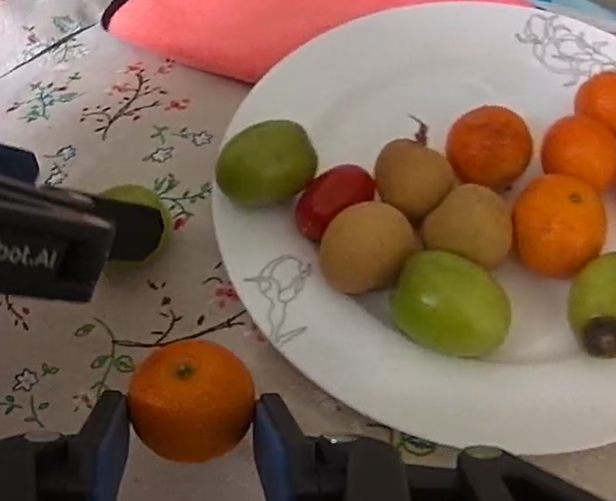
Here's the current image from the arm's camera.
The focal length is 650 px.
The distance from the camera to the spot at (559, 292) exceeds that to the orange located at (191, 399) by 7.2 cm.
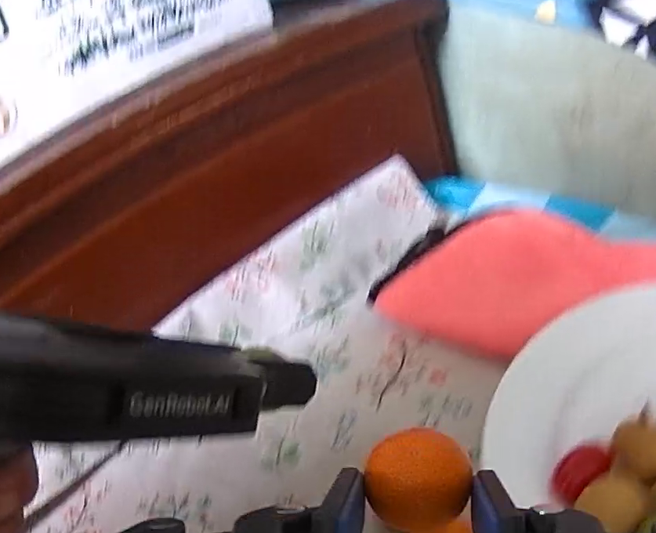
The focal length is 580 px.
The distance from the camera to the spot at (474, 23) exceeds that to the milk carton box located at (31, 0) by 10.7 cm.
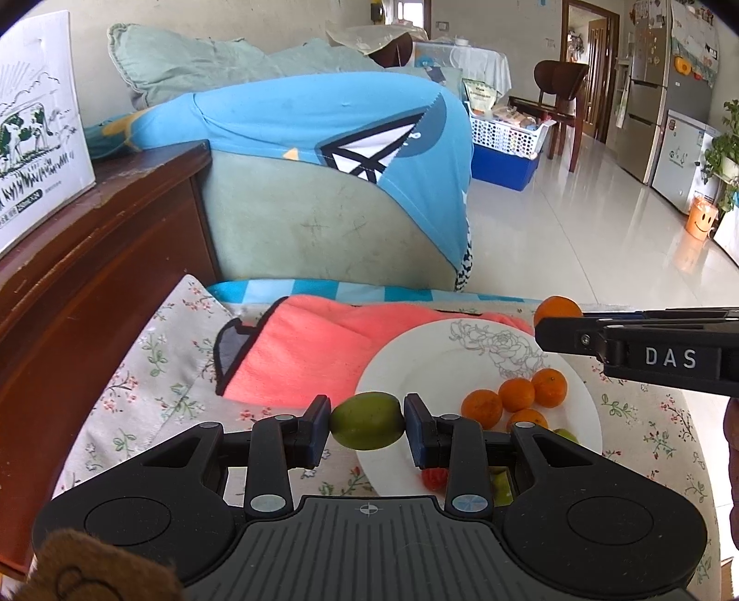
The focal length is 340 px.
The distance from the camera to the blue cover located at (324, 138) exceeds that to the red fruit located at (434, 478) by 10.7 cm.
